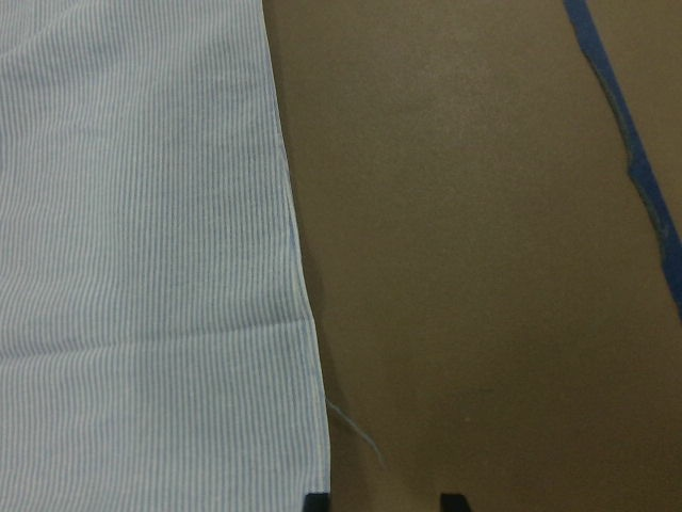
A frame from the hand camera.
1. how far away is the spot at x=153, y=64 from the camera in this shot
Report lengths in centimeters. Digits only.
26.2
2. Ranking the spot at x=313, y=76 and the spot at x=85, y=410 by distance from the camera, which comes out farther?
spot at x=313, y=76
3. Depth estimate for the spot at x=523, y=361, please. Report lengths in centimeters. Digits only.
18.7
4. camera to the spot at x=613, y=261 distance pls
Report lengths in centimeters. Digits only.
19.4
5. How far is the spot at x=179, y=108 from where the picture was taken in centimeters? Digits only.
25.0
